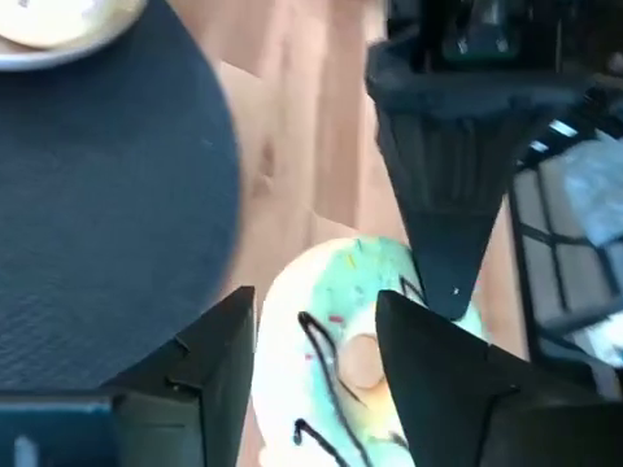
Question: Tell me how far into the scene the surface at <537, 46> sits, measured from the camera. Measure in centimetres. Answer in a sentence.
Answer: The z-distance from the camera to the surface at <537, 46> is 12 centimetres.

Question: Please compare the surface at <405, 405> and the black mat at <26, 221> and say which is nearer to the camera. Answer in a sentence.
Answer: In this photo, of the surface at <405, 405> and the black mat at <26, 221>, the one closer to the camera is the surface at <405, 405>.

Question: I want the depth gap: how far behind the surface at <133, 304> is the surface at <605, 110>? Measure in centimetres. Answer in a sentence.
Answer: Subtracting the depth of the surface at <133, 304> from that of the surface at <605, 110> gives 39 centimetres.

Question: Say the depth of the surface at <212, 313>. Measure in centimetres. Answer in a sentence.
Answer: Measured from the camera, the surface at <212, 313> is 9 centimetres away.

